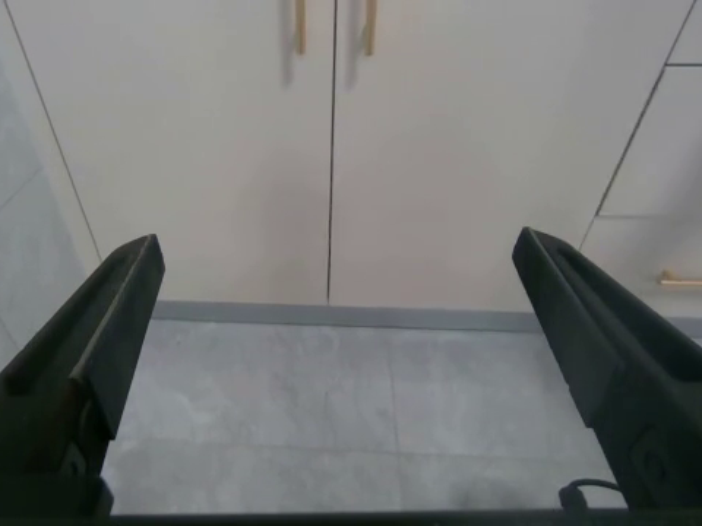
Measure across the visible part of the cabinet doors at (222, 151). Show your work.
True size ~ 38.6 cm
Edges: (65, 151), (332, 151)
Apparent size = 332 - 65 = 267 px
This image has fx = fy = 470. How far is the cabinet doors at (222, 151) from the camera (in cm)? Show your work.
Depth = focal length * true size / apparent size = 470 * 38.6 / 267 = 67.9 cm
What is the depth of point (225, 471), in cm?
74.1
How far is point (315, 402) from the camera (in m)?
0.841
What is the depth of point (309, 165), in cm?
68.1
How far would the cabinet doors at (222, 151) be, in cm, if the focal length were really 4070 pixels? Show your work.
Depth = focal length * true size / apparent size = 4070 * 38.6 / 267 = 588.4 cm
